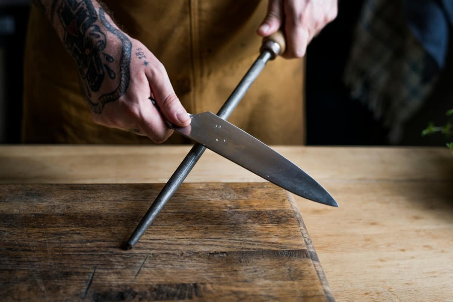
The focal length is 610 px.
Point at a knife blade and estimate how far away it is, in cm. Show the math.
Pixel: (253, 155)
Edges: (169, 124), (337, 205)
Apparent size = sqrt((337 - 169)^2 + (205 - 124)^2) = 187 px
True size: about 19.0 cm
Depth = focal length * true size / apparent size = 610 * 19.0 / 187 = 62.0 cm
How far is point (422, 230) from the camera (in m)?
0.695
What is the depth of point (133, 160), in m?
0.790
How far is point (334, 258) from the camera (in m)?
0.643
